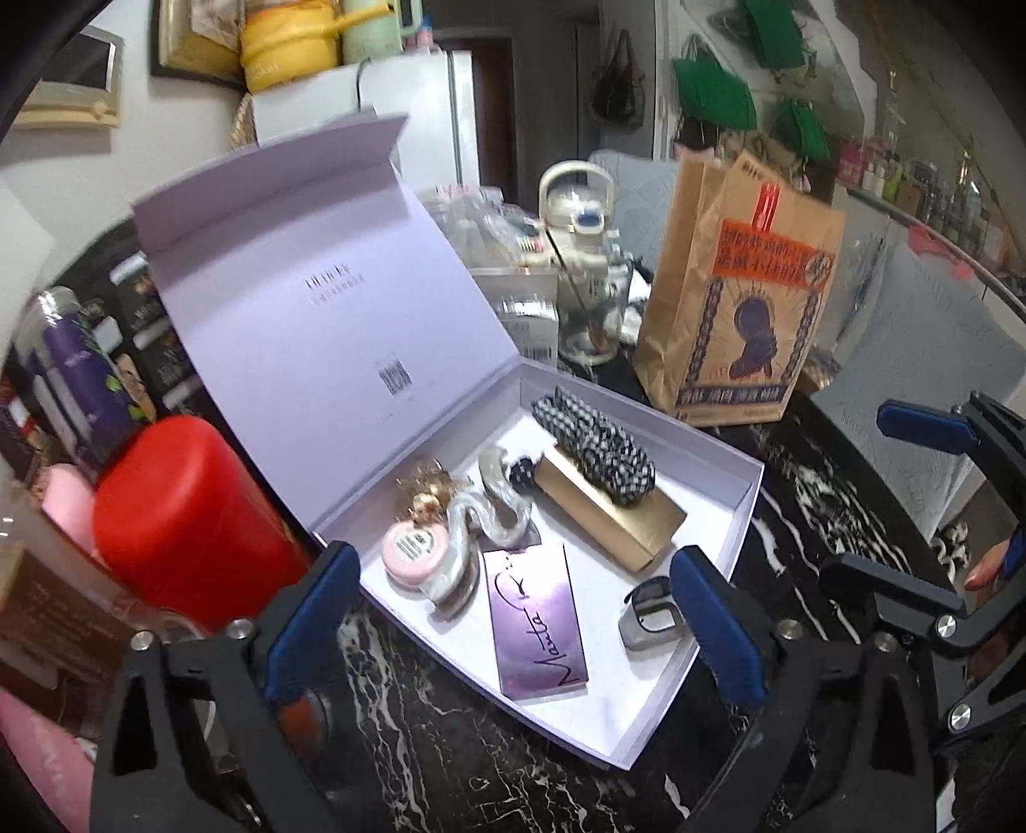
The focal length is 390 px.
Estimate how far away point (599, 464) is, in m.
0.235
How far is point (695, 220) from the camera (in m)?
0.236
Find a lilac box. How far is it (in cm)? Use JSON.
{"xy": [333, 325], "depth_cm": 23.8}
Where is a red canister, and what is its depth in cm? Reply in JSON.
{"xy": [183, 525], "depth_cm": 12.3}
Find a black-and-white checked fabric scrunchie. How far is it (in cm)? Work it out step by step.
Pixel: (614, 464)
Edges: (577, 460), (617, 425)
Size in the image = √((617 - 577)² + (460 - 425)²) = 53 px
Physical size ≈ 3.3 cm
Depth = focal length × physical size / size in the image = 390 × 3.3 / 53 = 24.3 cm
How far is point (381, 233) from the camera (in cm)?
26.5
